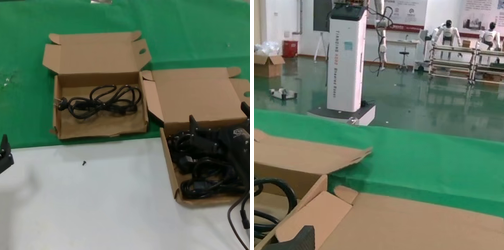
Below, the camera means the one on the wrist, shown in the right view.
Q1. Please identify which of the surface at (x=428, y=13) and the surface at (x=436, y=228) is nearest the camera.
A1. the surface at (x=436, y=228)

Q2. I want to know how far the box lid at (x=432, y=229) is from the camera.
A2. approximately 0.383 m

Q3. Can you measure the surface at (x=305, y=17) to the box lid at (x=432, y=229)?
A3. approximately 7.443 m

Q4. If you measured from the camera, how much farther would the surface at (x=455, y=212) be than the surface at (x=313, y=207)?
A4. approximately 0.069 m

